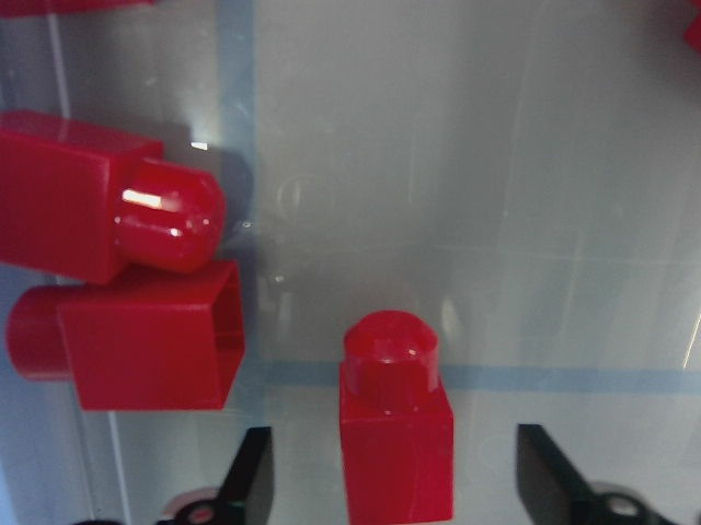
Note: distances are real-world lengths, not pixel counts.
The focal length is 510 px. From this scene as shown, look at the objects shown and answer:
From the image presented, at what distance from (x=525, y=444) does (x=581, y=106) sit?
0.096 m

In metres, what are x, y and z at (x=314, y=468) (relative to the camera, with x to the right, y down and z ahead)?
(-0.014, 0.075, 0.186)

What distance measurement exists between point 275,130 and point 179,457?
0.397 feet

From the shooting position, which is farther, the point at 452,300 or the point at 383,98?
the point at 452,300

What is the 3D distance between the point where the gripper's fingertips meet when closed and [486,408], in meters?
0.040

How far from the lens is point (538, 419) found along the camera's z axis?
182 mm

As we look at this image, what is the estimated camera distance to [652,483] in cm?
19.5

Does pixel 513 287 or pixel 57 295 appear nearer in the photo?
pixel 57 295

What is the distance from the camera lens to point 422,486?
0.140m

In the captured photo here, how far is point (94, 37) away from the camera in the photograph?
13.2 cm

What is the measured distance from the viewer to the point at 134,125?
0.141 m

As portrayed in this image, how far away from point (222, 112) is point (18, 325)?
76mm

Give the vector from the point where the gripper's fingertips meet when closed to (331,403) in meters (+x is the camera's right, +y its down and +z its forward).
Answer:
(-0.020, -0.009, 0.016)

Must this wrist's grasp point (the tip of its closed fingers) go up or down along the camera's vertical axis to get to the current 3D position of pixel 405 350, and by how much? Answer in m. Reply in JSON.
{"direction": "up", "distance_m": 0.035}

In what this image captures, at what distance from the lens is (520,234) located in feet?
0.515

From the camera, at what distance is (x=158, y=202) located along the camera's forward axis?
11.8cm

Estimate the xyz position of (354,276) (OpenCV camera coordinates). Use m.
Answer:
(0.000, 0.004, 0.160)

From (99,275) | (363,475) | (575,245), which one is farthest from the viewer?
(575,245)

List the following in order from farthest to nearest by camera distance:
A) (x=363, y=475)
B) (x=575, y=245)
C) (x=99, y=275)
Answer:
(x=575, y=245), (x=363, y=475), (x=99, y=275)

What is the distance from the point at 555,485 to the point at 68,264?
12.3 centimetres

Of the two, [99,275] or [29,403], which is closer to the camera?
[99,275]

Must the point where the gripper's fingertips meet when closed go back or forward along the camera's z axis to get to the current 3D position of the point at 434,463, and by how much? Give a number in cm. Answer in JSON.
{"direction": "back", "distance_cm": 2.3}

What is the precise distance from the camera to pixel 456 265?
16.0 cm

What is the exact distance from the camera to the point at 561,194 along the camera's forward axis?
6.02 inches

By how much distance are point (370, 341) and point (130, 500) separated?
120 millimetres

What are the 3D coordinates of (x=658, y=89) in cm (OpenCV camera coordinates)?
(8.6, -5.0, 14.3)

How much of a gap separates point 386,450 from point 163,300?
0.069 metres
